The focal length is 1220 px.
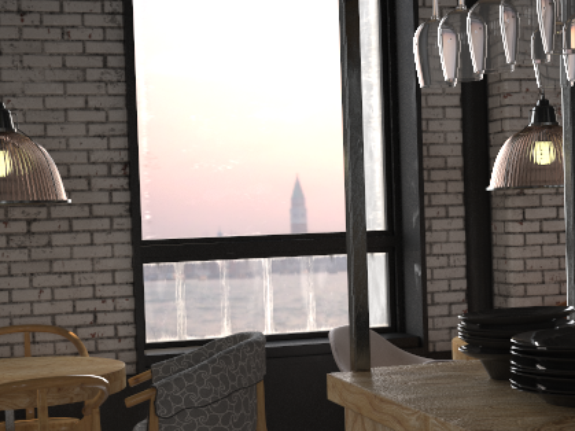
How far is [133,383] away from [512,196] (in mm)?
2383

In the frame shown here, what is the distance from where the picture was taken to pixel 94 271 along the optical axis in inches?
246

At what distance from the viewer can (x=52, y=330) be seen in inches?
235

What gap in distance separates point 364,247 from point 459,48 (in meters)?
0.57

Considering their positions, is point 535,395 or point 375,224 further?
point 375,224

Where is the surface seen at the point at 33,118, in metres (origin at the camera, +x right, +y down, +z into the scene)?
(-1.27, -0.48, 6.18)

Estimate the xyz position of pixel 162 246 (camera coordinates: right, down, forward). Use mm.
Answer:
(-667, 167, 6566)

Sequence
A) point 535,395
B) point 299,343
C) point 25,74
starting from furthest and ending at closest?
point 299,343
point 25,74
point 535,395

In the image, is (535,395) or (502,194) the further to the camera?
(502,194)

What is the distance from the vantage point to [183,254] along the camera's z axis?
6.59 metres

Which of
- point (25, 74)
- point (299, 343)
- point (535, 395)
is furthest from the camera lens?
point (299, 343)

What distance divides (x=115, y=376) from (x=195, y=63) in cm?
238

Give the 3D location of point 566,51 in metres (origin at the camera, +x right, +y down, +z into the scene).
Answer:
(0.49, -0.29, 2.13)

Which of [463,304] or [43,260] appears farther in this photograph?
[463,304]

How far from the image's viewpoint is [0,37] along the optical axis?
6.14 m

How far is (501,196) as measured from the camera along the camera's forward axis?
6607 millimetres

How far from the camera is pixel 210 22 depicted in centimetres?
673

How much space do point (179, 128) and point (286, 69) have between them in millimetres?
695

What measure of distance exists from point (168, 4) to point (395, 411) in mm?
4641

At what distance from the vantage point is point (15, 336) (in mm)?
6147

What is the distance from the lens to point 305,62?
22.5 feet

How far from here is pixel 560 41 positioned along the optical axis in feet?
6.75

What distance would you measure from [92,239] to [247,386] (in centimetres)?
170
